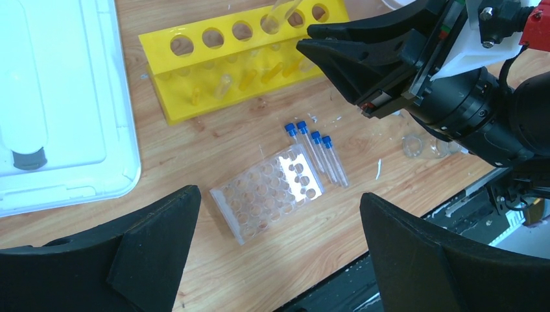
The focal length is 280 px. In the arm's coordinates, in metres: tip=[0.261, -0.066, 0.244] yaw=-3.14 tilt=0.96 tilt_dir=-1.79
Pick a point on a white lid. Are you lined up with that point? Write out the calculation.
White lid: pixel (67, 119)
Going straight down, the gripper lands at: (226, 180)
Gap right in the image ≈ -0.182 m
Gap up in the image ≈ 0.066 m
Image right, in the arm's axes = (cos(yaw), sin(yaw)) = (cos(-3.14), sin(-3.14)) = (-1.000, -0.002)
Image up, in the arm's axes = (-sin(yaw), cos(yaw)) = (0.002, -1.000)
Move = gap right · image right + gap up · image up = -0.182 · (-1.000, -0.002) + 0.066 · (0.002, -1.000) = (0.182, -0.066) m
Target = tip + move = (0.261, -0.066) + (0.182, -0.066) = (0.443, -0.132) m
Distance to move = √(0.182² + (-0.066)²) = 0.194 m
Lined up (within 0.02 m)? 0.194 ≥ 0.02, so no
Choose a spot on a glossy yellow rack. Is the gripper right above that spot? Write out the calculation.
Glossy yellow rack: pixel (218, 53)
Going straight down, the gripper lands at: (226, 180)
Gap right in the image ≈ -0.024 m
Gap up in the image ≈ 0.130 m
Image right, in the arm's axes = (cos(yaw), sin(yaw)) = (cos(-3.14), sin(-3.14)) = (-1.000, -0.002)
Image up, in the arm's axes = (-sin(yaw), cos(yaw)) = (0.002, -1.000)
Move = gap right · image right + gap up · image up = -0.024 · (-1.000, -0.002) + 0.130 · (0.002, -1.000) = (0.024, -0.130) m
Target = tip + move = (0.261, -0.066) + (0.024, -0.130) = (0.285, -0.196) m
Distance to move = √(0.024² + (-0.130)²) = 0.132 m
Lined up (within 0.02 m)? 0.132 ≥ 0.02, so no
